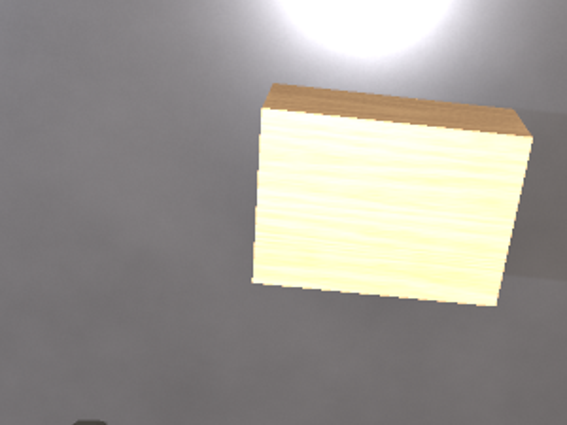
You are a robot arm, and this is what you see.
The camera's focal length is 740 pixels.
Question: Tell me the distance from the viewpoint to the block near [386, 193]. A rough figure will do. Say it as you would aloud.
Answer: twenty-three centimetres

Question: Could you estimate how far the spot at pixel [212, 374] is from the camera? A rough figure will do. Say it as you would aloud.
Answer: thirty centimetres

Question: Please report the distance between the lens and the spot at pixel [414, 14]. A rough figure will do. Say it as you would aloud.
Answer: twenty-four centimetres

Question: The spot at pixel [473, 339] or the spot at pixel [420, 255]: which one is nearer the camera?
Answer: the spot at pixel [420, 255]

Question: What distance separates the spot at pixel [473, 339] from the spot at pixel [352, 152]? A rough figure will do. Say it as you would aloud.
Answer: ten centimetres

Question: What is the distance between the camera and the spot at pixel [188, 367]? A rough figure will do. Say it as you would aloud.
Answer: thirty centimetres

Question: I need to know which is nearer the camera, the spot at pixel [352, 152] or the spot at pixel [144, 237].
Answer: the spot at pixel [352, 152]

